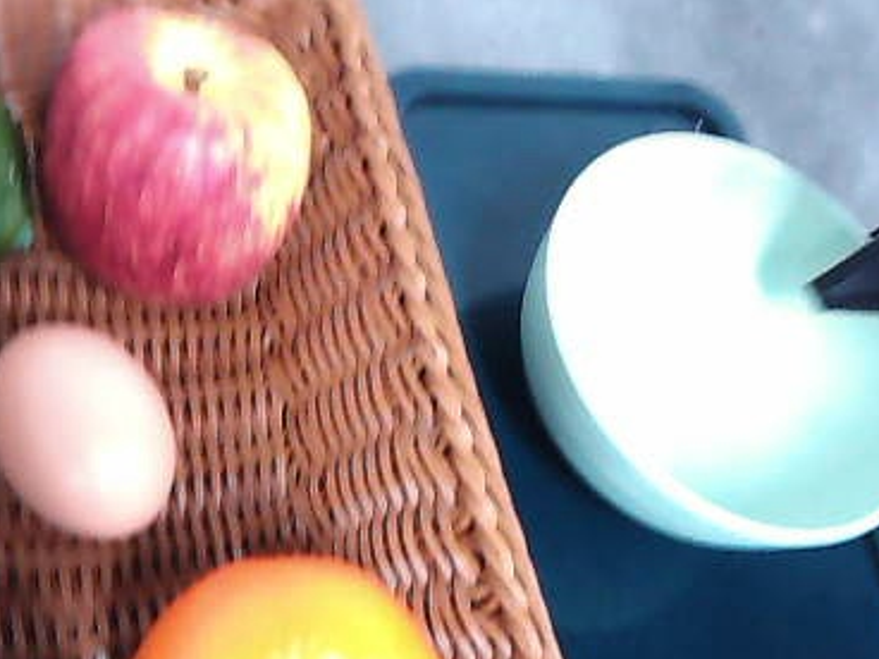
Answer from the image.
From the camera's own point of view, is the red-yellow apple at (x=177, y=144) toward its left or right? Left
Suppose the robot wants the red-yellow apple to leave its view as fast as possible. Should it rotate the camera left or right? Right
